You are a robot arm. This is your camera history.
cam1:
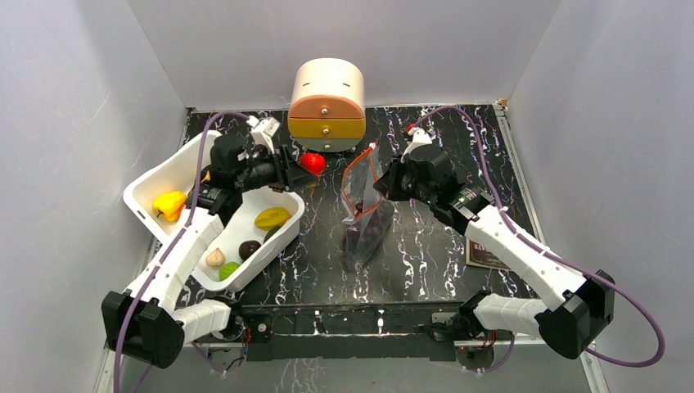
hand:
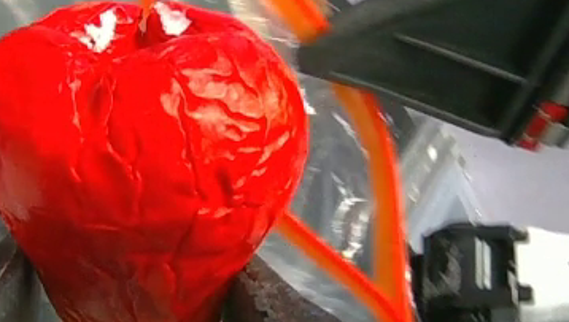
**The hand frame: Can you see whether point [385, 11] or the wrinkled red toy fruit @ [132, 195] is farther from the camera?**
point [385, 11]

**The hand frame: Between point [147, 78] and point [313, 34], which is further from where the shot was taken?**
point [313, 34]

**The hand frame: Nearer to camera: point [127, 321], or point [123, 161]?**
point [123, 161]

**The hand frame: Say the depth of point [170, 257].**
roughly 0.105 m

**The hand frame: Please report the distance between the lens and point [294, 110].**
roughly 0.111 m

